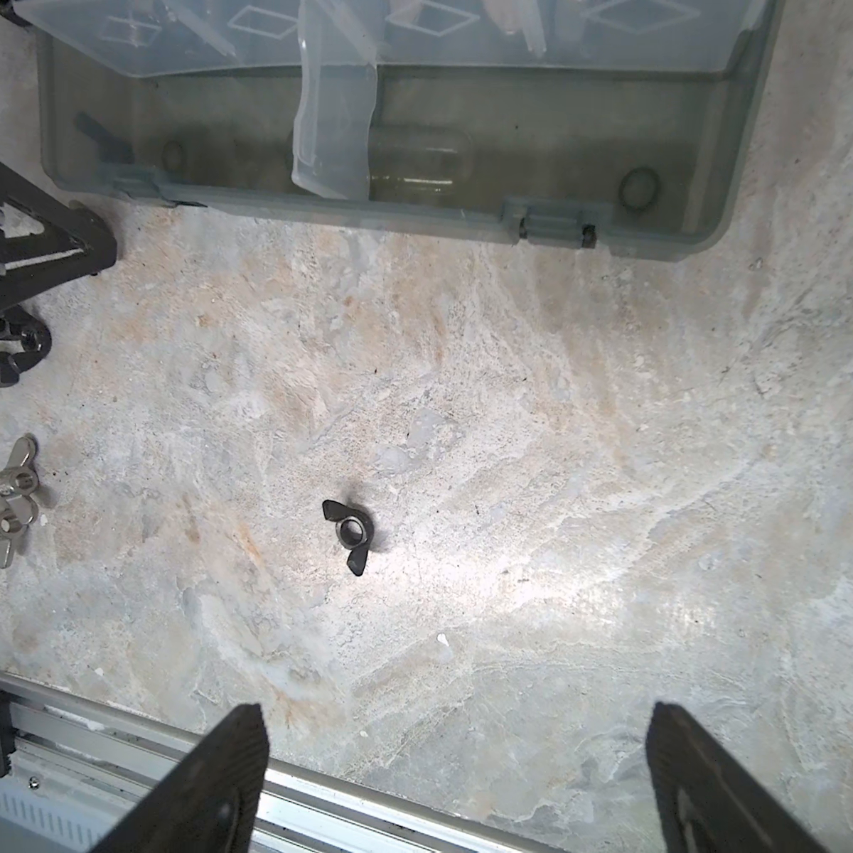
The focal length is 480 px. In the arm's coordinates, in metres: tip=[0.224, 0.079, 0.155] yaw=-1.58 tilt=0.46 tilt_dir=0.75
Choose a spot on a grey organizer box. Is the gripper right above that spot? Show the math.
Grey organizer box: at (579, 158)
Spot straight below the gripper: (545, 529)
Error right in the picture ≈ 0.011 m
Error up in the picture ≈ 0.151 m
Picture right, in the arm's axes = (cos(yaw), sin(yaw)) = (cos(-1.58), sin(-1.58)) = (-0.009, -1.000)
Picture up, in the arm's axes = (-sin(yaw), cos(yaw)) = (1.000, -0.009)
Move = error right × picture right + error up × picture up = 0.011 × (-0.009, -1.000) + 0.151 × (1.000, -0.009) = (0.151, -0.012) m
Target = tip + move = (0.224, 0.079) + (0.151, -0.012) = (0.375, 0.067) m
Length of the move = √(0.151² + (-0.012)²) = 0.151 m
Lined up (within 0.02 m)? 0.151 ≥ 0.02, so no
